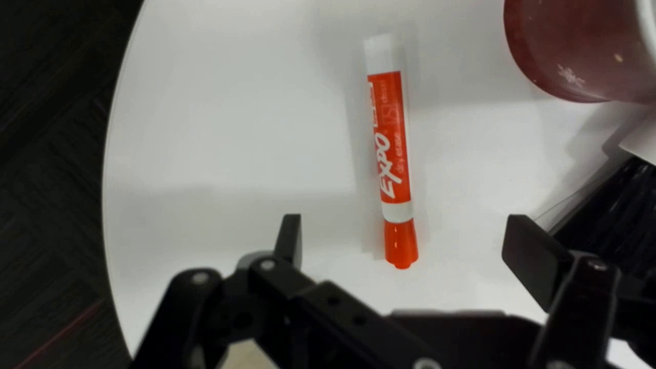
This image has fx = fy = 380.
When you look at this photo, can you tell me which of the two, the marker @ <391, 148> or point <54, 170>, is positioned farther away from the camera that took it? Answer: point <54, 170>
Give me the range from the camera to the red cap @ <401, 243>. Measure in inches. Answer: approx. 8 in
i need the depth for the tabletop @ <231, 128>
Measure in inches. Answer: approx. 8 in
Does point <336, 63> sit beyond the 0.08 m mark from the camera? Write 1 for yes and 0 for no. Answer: 1
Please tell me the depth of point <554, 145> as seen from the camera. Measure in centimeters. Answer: approx. 20 cm
